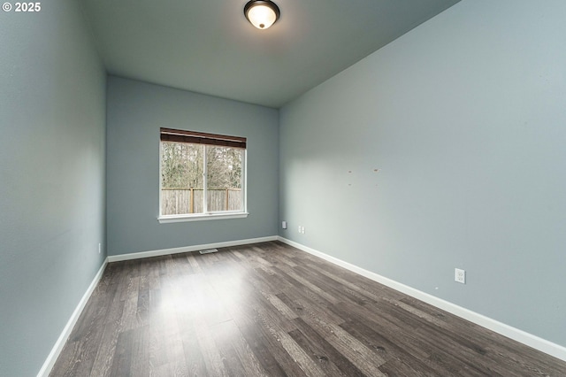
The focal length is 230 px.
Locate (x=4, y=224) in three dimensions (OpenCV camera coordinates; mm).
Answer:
(-1218, 157, 1022)

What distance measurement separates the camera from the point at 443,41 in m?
2.18

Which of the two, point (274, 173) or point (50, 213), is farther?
point (274, 173)

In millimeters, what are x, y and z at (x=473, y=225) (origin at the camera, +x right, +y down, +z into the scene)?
(1628, 314, 1995)

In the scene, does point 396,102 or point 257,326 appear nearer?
point 257,326

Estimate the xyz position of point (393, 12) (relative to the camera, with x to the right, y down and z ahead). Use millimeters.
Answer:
(1030, -1641, 2184)

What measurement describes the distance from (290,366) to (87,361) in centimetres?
132

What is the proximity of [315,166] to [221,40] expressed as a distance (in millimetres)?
2174

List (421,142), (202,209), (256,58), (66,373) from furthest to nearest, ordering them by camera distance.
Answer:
(202,209)
(256,58)
(421,142)
(66,373)

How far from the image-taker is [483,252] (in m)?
1.93

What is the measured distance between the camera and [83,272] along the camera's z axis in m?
2.22

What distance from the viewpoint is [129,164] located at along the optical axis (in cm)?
357

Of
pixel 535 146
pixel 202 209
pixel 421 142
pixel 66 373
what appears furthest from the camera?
pixel 202 209

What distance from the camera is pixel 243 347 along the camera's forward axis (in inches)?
65.2

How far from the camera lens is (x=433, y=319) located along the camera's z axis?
79.5 inches

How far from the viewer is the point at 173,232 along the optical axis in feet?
12.7

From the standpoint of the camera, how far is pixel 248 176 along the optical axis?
15.0 feet

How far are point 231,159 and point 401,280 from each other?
3.39 meters

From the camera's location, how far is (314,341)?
67.7 inches

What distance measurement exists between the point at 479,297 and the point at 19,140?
324 cm

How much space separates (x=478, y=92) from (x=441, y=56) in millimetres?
524

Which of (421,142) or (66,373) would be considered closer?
(66,373)

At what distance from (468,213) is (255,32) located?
2698 millimetres
